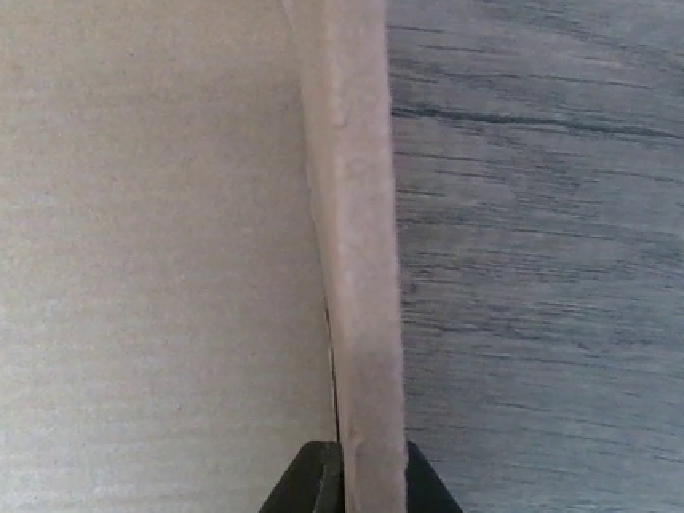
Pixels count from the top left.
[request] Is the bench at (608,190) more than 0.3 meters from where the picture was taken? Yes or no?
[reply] No.
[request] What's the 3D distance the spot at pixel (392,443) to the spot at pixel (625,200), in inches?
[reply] 3.0
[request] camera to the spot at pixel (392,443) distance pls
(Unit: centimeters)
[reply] 6.5
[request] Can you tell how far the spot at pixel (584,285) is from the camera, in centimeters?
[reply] 11.7
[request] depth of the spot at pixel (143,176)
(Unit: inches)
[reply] 4.4
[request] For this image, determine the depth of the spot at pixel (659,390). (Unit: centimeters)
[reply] 11.8
